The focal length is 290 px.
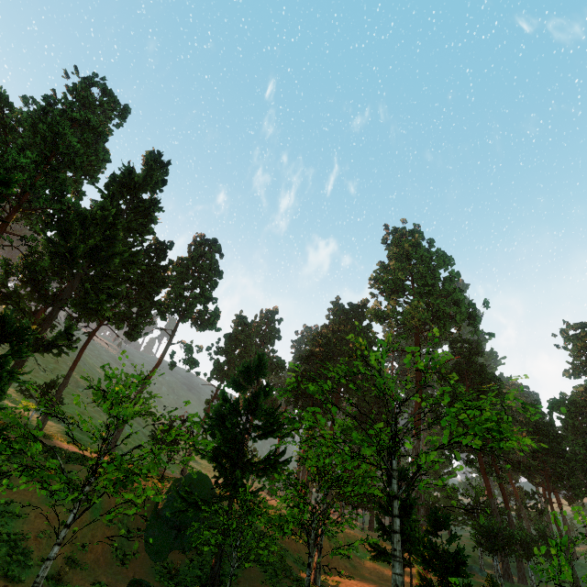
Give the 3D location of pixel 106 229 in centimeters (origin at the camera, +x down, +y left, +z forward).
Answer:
(-640, 1875, 2948)

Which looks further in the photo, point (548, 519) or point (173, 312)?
point (548, 519)

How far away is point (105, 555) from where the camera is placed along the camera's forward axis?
16.9 metres

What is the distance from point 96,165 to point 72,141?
10.5 m

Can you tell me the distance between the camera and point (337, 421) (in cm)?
2556

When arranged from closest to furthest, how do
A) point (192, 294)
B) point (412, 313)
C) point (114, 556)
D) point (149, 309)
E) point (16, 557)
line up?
1. point (16, 557)
2. point (114, 556)
3. point (149, 309)
4. point (192, 294)
5. point (412, 313)

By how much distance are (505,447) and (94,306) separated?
3046 cm

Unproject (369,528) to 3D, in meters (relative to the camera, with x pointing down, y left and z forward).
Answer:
(34.04, -10.95, 42.47)

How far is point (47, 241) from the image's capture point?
25.2 m

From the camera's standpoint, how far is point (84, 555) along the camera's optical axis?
16031 mm

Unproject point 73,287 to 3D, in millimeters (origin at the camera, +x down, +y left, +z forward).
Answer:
(-568, 20921, 27953)

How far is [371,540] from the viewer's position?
43.1 ft

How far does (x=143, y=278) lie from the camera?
33.7 metres

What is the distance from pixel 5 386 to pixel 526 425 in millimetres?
64191

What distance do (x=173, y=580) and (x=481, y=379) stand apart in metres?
43.6

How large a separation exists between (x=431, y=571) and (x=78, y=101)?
53.8 meters

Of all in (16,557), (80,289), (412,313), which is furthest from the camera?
(412,313)

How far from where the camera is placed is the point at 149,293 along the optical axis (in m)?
34.3

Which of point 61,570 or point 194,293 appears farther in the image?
point 194,293

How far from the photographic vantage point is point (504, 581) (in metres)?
30.5

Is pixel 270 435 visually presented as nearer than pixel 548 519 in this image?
Yes

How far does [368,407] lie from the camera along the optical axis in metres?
52.5

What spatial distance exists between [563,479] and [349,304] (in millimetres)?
41899
